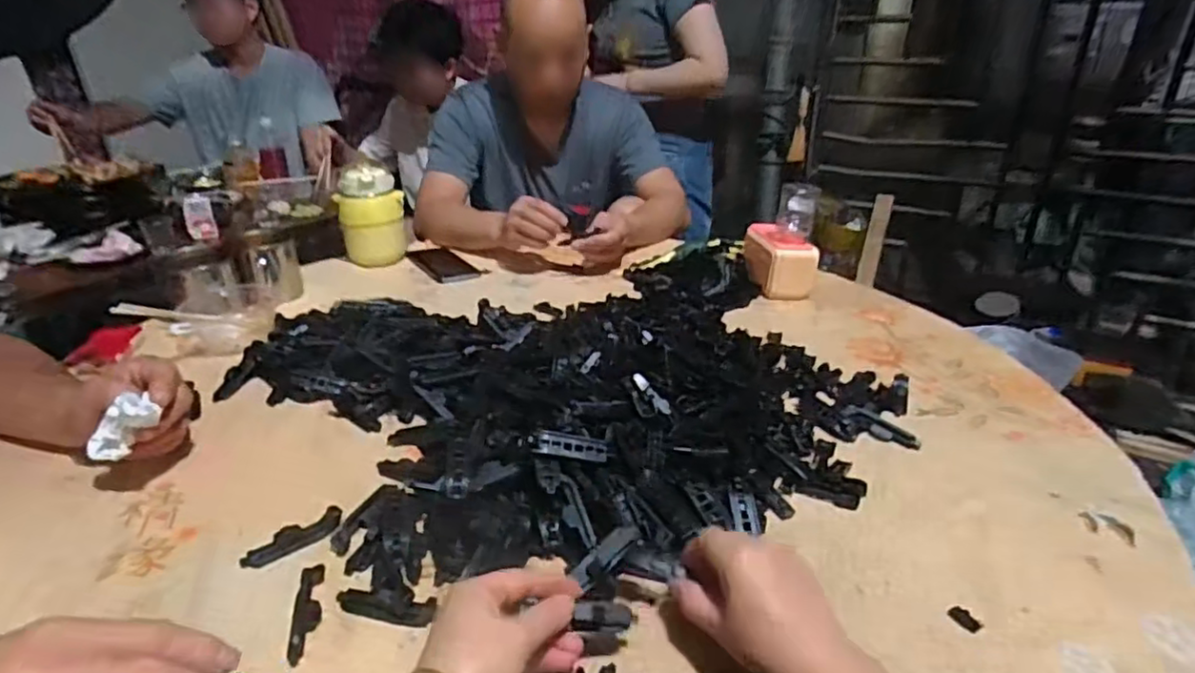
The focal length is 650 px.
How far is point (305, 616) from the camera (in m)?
0.44
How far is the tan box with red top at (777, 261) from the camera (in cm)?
97.7
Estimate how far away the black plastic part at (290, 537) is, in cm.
51.1
